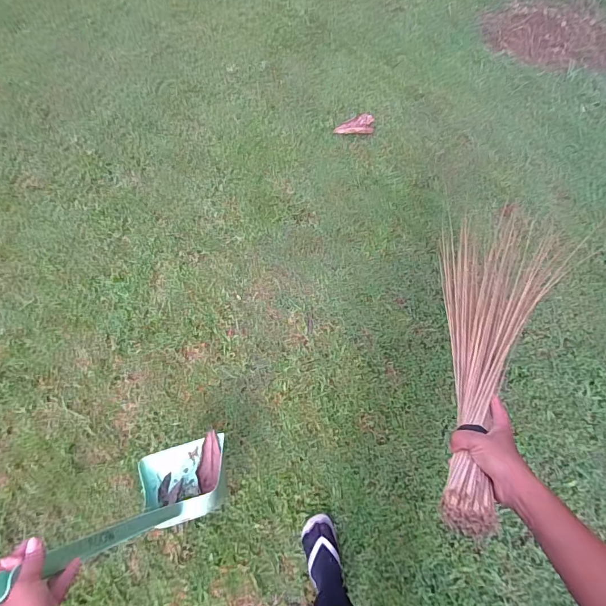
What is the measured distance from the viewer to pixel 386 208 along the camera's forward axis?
4.903ft

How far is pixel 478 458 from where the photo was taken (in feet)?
1.569

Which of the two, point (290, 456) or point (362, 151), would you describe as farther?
point (362, 151)

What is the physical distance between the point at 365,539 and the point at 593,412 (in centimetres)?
74.4

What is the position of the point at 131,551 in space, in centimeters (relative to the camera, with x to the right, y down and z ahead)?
(-47.1, 68.0, 106.0)

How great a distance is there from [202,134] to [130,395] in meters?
1.186

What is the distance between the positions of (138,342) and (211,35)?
1788 mm

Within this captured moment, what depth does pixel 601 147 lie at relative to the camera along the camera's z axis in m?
1.543

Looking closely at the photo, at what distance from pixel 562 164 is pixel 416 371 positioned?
102.3 centimetres

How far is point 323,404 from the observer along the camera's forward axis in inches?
46.98

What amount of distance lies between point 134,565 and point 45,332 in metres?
0.804

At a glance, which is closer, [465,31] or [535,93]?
[535,93]

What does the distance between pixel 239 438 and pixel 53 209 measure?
1220 mm

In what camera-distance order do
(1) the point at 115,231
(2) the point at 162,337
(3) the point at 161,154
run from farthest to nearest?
(3) the point at 161,154
(1) the point at 115,231
(2) the point at 162,337

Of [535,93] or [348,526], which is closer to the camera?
[348,526]

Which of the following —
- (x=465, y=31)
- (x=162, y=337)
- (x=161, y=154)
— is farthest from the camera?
(x=465, y=31)

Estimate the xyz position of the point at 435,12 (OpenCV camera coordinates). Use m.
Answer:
(0.717, -1.578, 2.081)

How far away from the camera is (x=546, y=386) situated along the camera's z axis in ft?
3.848

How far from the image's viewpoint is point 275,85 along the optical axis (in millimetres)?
1882

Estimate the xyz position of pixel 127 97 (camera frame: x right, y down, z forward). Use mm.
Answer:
(-867, -1015, 1874)

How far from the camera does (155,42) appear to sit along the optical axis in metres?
2.078

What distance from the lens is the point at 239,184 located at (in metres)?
1.610

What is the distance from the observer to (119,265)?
4.773 feet
